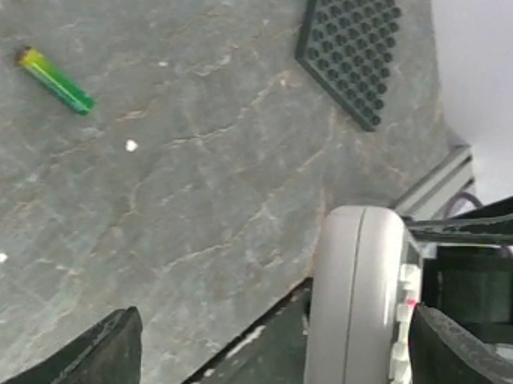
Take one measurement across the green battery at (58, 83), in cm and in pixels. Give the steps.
Physical size: about 4.3 cm
Opposite edges: (20, 50), (89, 109)
Apparent size = sqrt((89 - 20)^2 + (109 - 50)^2) = 91 px
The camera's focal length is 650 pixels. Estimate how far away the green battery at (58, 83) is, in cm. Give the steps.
Depth = focal length * physical size / apparent size = 650 * 4.3 / 91 = 30.7 cm
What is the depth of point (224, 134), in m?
0.429
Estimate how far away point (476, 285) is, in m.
0.490
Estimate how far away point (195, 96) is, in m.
0.404
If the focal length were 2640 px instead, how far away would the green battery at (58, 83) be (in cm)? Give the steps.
Depth = focal length * physical size / apparent size = 2640 * 4.3 / 91 = 124.7 cm
